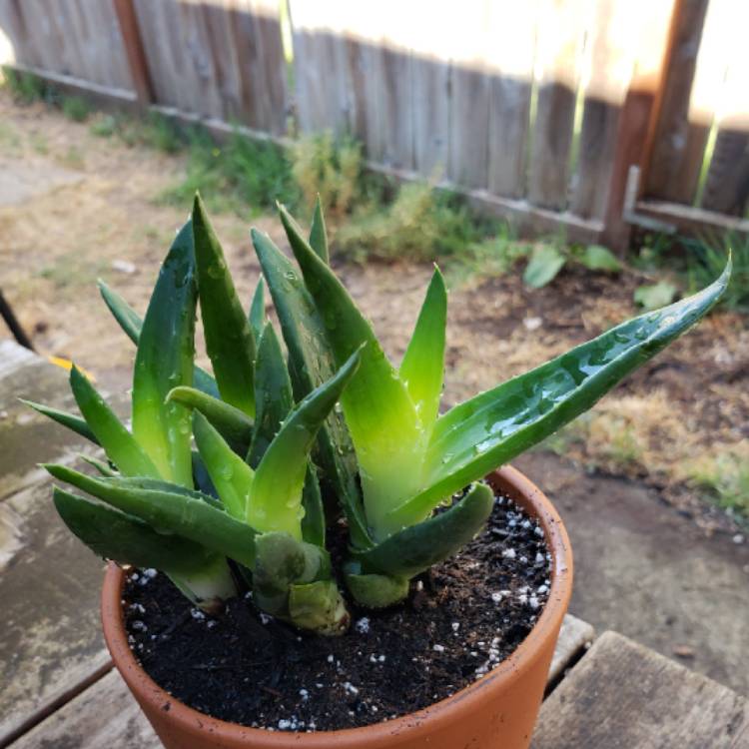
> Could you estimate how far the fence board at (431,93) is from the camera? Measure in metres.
4.65 meters
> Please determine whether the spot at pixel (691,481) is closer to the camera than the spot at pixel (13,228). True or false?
true
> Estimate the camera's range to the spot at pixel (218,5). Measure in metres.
5.46 meters
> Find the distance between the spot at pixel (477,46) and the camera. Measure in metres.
4.32 meters
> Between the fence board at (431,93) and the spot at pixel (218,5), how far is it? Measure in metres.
1.35 meters
